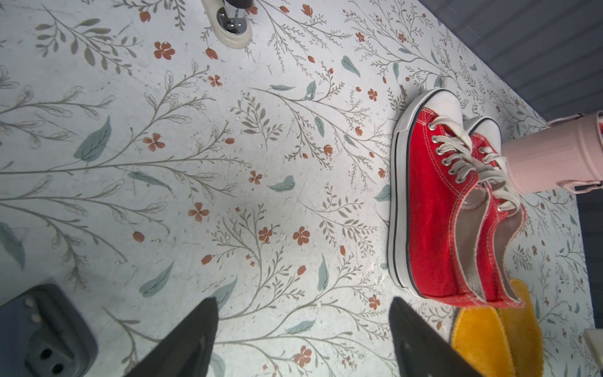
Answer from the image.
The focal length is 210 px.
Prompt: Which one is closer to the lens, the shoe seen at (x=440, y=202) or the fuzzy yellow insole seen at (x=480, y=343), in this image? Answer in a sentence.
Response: That's the shoe.

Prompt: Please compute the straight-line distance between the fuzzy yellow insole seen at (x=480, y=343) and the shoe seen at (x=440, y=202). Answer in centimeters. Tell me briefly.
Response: Approximately 20.9 cm.

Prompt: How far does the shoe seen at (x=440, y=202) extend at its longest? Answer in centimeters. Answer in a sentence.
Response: I'd put the shoe seen at (x=440, y=202) at 23.8 cm.

